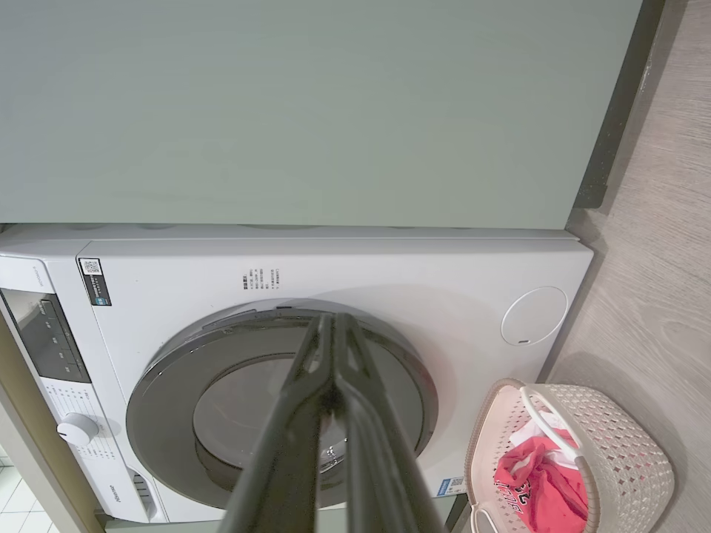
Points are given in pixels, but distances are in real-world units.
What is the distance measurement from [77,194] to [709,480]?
805mm

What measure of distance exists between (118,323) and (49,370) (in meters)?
0.154

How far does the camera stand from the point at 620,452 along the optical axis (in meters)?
0.433

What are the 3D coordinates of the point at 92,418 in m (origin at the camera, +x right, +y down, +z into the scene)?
(-0.426, 0.245, 0.535)

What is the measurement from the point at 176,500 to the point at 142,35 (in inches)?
30.55

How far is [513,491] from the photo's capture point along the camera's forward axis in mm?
511

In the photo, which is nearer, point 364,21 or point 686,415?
point 364,21

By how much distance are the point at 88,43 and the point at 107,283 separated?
0.263 m

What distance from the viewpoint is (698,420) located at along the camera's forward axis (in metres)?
0.428

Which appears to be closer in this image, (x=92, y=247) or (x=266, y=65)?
(x=266, y=65)

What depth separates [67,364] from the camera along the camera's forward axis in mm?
483

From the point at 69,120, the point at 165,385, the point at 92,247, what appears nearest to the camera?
the point at 69,120

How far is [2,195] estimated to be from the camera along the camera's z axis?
1.245 feet

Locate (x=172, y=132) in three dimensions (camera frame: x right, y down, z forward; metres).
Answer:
(-0.198, -0.146, 0.391)

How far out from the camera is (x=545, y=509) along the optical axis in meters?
0.494

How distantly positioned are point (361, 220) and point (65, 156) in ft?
1.126

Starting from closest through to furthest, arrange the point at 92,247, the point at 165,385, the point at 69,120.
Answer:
the point at 69,120 < the point at 92,247 < the point at 165,385

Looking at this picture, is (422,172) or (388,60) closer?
(388,60)

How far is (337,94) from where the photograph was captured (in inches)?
16.13

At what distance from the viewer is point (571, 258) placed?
55.6cm

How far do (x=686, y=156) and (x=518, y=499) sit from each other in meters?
0.506

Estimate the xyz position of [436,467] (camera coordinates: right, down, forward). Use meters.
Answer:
(0.171, 0.422, 0.736)

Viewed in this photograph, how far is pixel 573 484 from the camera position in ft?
1.609
